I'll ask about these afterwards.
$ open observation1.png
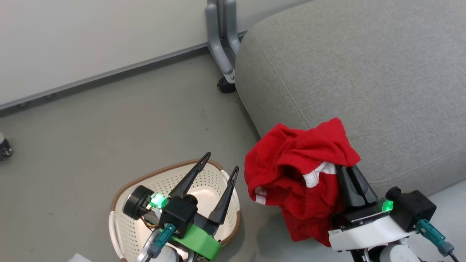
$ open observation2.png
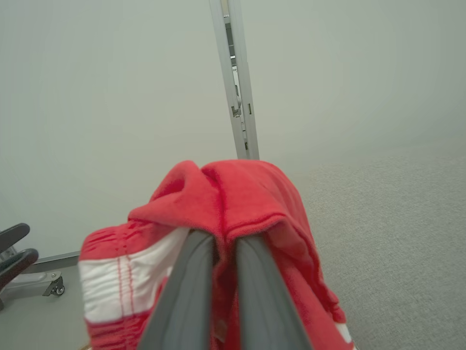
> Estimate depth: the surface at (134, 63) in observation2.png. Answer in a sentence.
The surface at (134, 63) in observation2.png appears at a camera distance of 76.7 cm.
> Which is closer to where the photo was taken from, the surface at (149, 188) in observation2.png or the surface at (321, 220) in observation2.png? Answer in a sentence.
Between the surface at (149, 188) in observation2.png and the surface at (321, 220) in observation2.png, the lens is nearest to the surface at (321, 220) in observation2.png.
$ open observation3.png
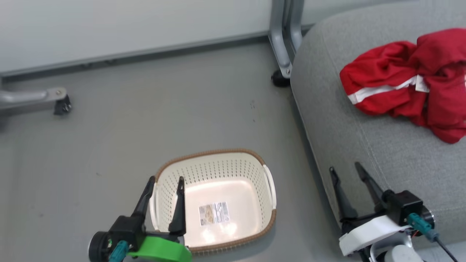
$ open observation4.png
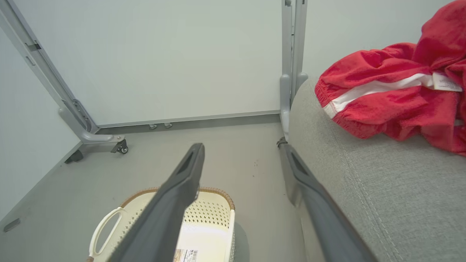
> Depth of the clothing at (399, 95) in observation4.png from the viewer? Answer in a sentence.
The clothing at (399, 95) in observation4.png has a depth from the camera of 21.3 cm.
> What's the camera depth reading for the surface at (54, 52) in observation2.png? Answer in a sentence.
The distance between the camera and the surface at (54, 52) in observation2.png comes out to 72.1 cm.
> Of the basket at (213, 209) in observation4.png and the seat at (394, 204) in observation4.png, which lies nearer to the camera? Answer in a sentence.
Between the seat at (394, 204) in observation4.png and the basket at (213, 209) in observation4.png, the nearer to the camera turns out to be the seat.
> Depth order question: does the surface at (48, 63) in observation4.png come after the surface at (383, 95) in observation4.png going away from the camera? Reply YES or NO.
YES
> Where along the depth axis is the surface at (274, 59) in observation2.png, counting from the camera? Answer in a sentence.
The camera sees the surface at (274, 59) in observation2.png at a depth of 80.6 cm.
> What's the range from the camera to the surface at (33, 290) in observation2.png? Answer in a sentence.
The distance between the lens and the surface at (33, 290) in observation2.png is 84.5 cm.
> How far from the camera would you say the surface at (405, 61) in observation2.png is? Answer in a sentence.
The camera sees the surface at (405, 61) in observation2.png at a depth of 84.9 cm.
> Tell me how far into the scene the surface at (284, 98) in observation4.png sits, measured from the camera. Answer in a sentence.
The distance from the camera to the surface at (284, 98) in observation4.png is 85.7 cm.
